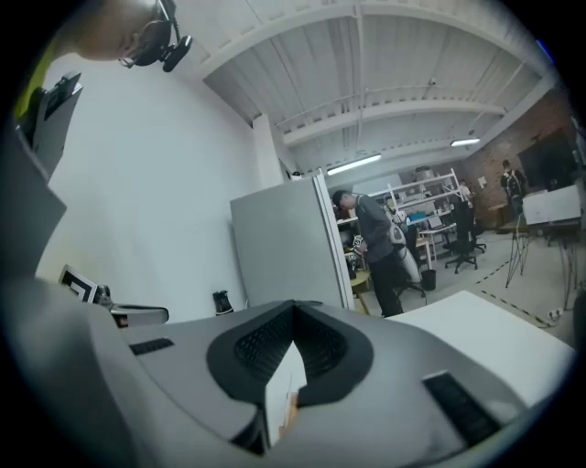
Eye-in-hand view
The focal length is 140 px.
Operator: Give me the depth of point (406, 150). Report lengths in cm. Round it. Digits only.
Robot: 274
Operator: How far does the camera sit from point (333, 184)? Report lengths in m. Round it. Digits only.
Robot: 3.73
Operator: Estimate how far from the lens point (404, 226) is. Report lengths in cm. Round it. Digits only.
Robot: 155
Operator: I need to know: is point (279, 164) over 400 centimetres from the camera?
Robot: nope
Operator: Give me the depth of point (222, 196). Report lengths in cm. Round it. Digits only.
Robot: 87
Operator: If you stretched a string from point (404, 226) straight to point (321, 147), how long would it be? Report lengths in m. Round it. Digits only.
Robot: 2.20
